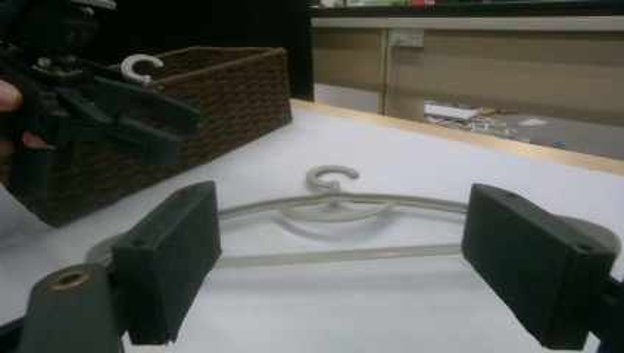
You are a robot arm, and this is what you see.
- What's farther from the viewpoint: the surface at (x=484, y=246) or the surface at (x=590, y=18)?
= surface at (x=590, y=18)
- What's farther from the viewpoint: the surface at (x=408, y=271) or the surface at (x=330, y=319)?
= surface at (x=408, y=271)
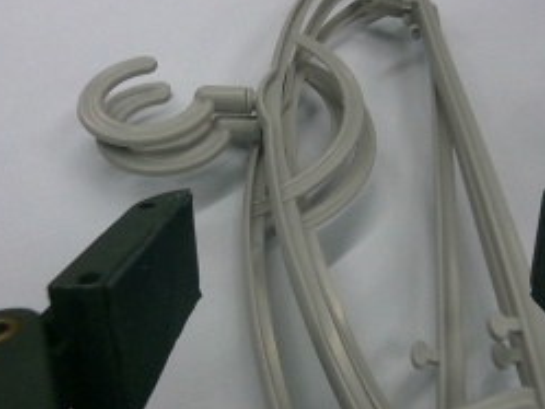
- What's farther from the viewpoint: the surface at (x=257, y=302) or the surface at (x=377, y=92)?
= surface at (x=377, y=92)
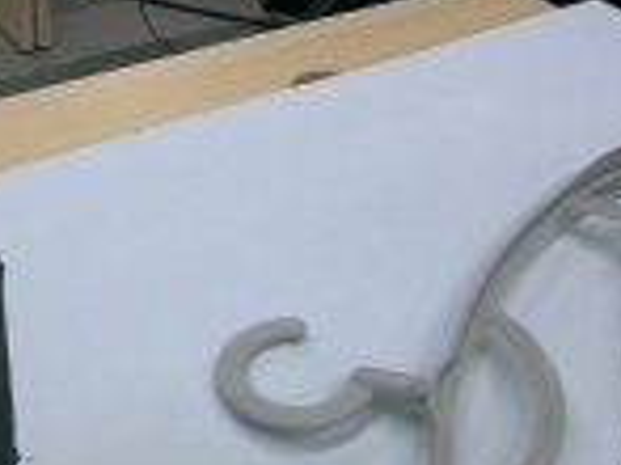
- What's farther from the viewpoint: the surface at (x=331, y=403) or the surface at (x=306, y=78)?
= surface at (x=306, y=78)
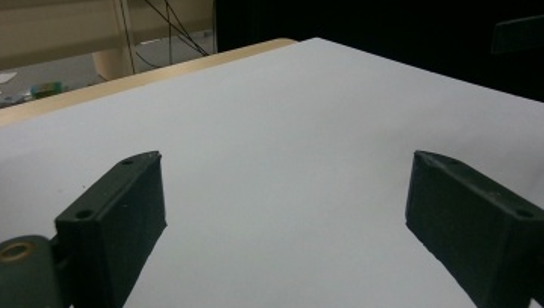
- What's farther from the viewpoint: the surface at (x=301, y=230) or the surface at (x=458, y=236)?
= surface at (x=301, y=230)
